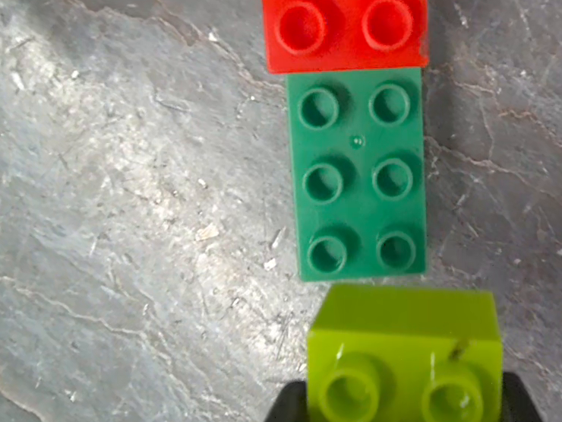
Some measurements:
Distance of the spot at (212, 385) from camera < 26 centimetres? Write 1 for yes and 0 for no.

1

Distance of the spot at (251, 109) from camera < 30 centimetres? Write 1 for yes and 0 for no.

1

Distance of the spot at (388, 264) from camera < 4.9 centimetres? Write 1 for yes and 0 for no.

0

Distance of the spot at (427, 403) from camera < 20 centimetres? Write 1 for yes and 0 for no.

1

Distance of the spot at (409, 163) from camera < 28 centimetres? Write 1 for yes and 0 for no.

1

Distance of the spot at (472, 372) from camera < 6 centimetres? Write 1 for yes and 0 for no.

0

